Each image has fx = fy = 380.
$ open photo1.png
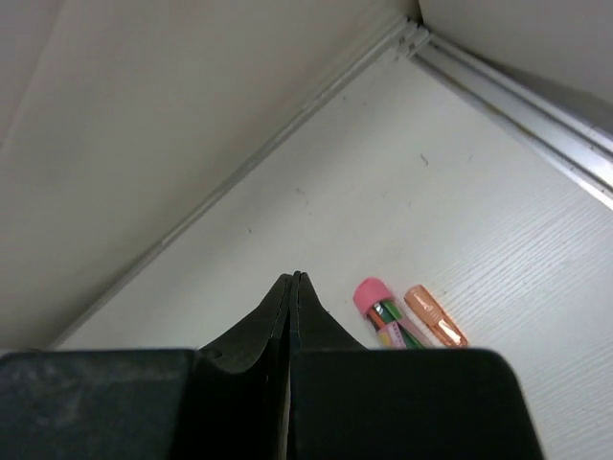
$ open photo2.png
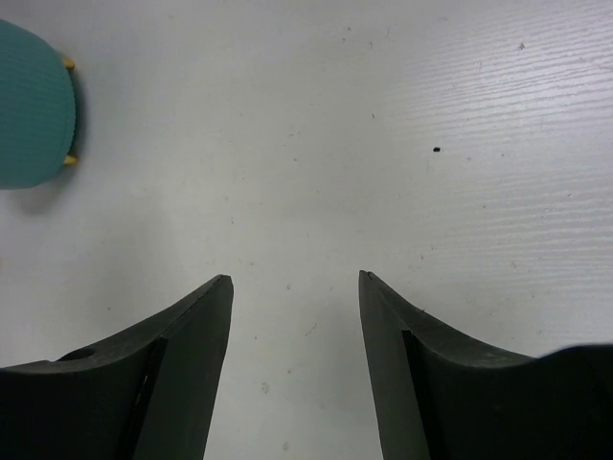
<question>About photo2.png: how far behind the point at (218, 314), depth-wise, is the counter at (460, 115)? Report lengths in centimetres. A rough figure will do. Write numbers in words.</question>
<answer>nine centimetres</answer>
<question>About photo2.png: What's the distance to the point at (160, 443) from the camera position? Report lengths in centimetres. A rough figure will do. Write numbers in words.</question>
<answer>eight centimetres</answer>
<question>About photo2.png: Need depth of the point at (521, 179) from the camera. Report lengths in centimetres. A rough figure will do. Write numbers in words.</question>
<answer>twenty-one centimetres</answer>
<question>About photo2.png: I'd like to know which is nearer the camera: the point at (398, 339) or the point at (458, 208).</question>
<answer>the point at (398, 339)</answer>
